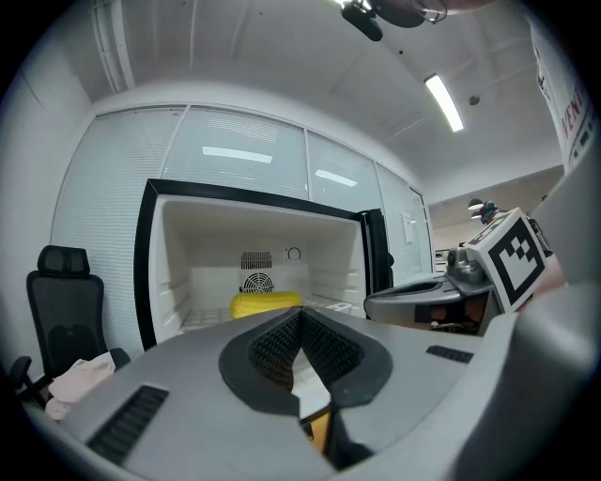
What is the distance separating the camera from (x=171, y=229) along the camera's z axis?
0.555 feet

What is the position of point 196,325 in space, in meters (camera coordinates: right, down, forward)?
(-0.186, 0.155, 0.195)

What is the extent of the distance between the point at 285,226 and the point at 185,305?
262mm

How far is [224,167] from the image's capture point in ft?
2.67

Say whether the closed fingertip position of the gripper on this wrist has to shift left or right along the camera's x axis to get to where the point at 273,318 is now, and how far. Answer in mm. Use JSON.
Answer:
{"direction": "left", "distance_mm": 26}

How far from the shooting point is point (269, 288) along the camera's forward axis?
38.4cm

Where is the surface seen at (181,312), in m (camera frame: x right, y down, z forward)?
(-0.208, 0.129, 0.187)

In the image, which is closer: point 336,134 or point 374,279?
point 374,279

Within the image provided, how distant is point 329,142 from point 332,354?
1718 mm

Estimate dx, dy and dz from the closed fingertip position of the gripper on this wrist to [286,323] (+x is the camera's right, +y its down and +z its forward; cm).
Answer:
(-1.8, 0.5, -2.2)

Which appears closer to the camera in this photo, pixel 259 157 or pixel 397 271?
pixel 259 157

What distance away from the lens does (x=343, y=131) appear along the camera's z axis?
1514mm

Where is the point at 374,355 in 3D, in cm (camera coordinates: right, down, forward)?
(3.2, 5.1, 4.7)

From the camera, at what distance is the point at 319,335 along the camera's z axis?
8.1cm

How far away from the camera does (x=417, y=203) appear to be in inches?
96.20

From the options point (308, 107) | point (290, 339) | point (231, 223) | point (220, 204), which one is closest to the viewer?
point (290, 339)

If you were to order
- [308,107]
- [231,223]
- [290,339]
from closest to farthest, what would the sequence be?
[290,339], [231,223], [308,107]

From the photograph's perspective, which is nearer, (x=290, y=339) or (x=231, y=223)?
(x=290, y=339)

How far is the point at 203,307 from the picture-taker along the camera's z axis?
286 mm

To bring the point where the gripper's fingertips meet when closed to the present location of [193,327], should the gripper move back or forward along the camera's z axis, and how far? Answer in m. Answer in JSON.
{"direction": "forward", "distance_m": 0.075}

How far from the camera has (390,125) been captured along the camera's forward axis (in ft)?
6.26

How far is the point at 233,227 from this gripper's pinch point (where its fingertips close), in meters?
0.22

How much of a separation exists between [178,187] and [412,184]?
354.9 cm

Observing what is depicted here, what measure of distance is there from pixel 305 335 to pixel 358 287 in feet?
0.81

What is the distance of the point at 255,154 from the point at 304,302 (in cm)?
103.7

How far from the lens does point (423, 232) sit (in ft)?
7.68

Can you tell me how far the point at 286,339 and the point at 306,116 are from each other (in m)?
1.83
